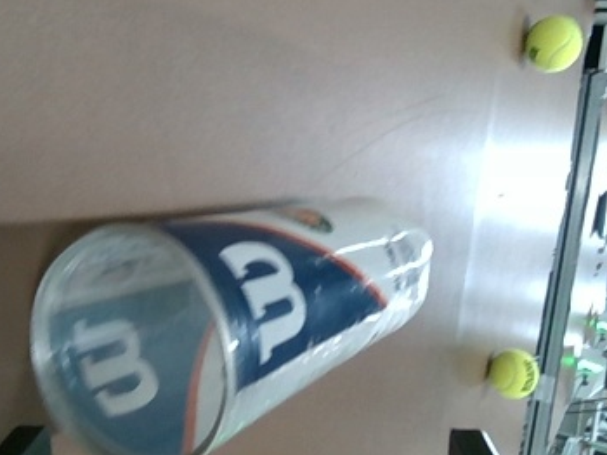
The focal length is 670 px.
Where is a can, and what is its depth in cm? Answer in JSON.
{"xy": [176, 327], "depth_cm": 20.4}
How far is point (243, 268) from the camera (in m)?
0.212
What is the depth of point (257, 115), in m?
0.319
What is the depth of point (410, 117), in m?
0.511
